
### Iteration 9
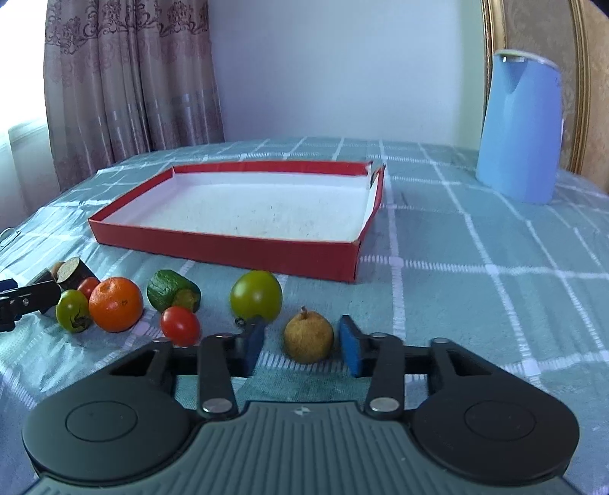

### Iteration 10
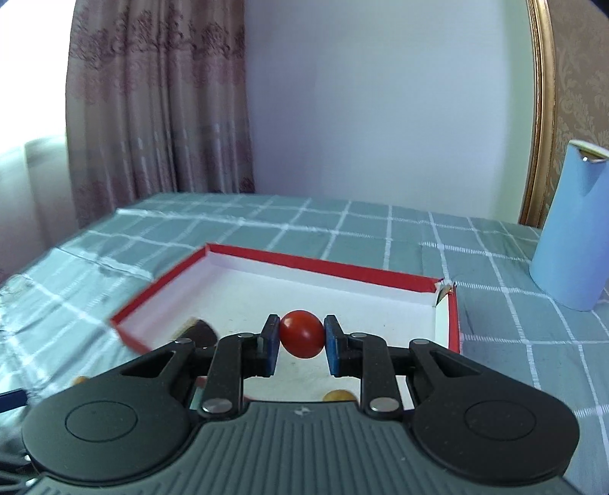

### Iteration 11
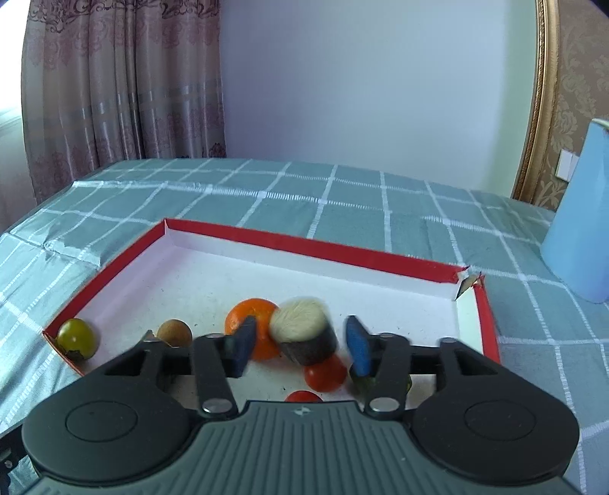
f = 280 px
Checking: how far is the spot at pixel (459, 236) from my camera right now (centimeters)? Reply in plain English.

Depth: 34.1 centimetres.

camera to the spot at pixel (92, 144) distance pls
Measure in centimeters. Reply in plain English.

Estimated at 69.1 centimetres.

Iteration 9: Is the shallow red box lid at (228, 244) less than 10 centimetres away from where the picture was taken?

No

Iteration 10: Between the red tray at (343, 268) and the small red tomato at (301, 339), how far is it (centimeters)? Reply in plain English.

I get 21.5 centimetres.

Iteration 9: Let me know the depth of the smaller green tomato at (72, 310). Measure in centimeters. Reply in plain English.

It's roughly 16.5 centimetres from the lens.

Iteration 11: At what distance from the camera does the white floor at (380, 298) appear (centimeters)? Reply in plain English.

That's 24.0 centimetres.

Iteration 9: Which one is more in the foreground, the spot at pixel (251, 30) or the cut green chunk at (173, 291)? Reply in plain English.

The cut green chunk at (173, 291).

